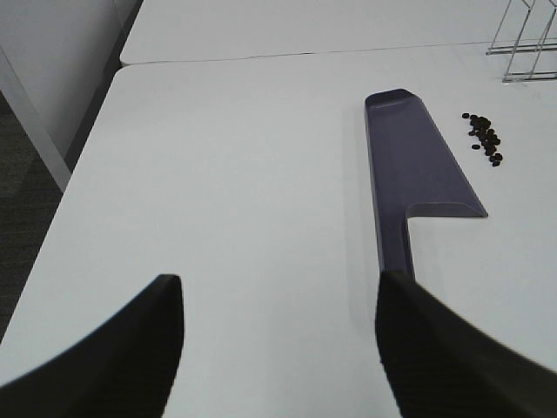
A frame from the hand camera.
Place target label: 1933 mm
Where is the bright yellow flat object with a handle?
It's dark purplish-grey, not yellow
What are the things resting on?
A plain white tabletop
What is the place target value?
The place target value is 1933 mm.
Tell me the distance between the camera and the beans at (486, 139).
about 53.9 cm
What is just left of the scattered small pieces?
A flat, dark object with a long narrow part
